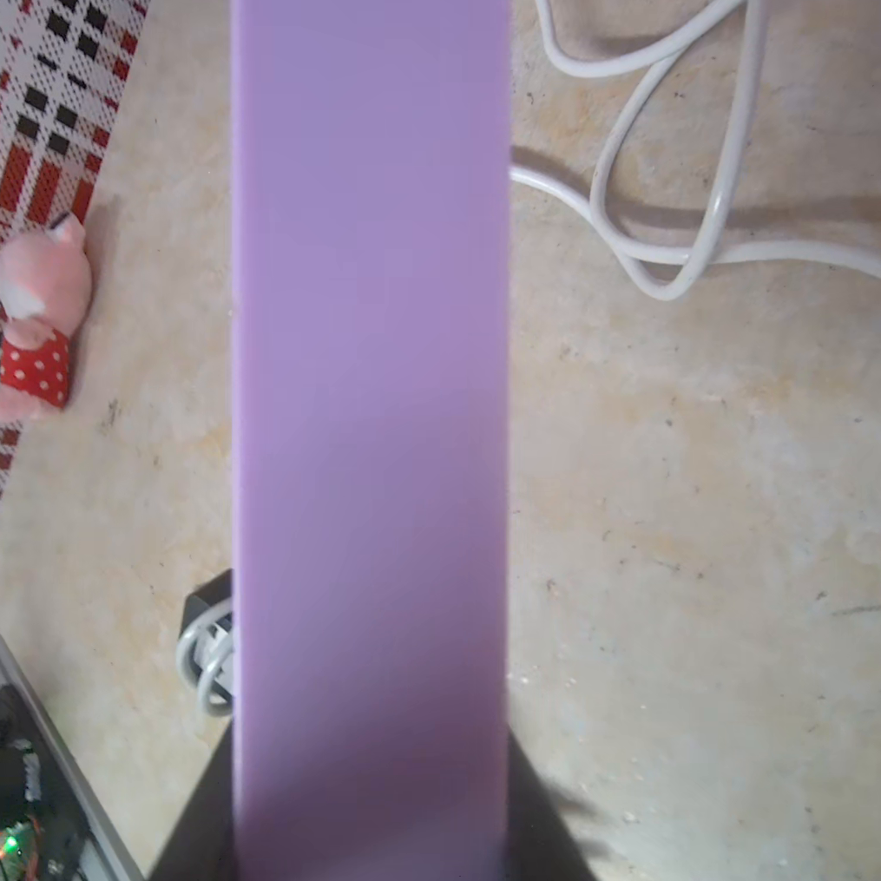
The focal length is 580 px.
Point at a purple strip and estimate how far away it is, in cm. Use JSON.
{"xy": [371, 4], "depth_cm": 6.3}
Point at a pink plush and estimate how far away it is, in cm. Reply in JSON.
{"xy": [41, 272], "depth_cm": 57.6}
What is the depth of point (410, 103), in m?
0.064
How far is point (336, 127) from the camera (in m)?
0.063
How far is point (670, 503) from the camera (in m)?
0.257
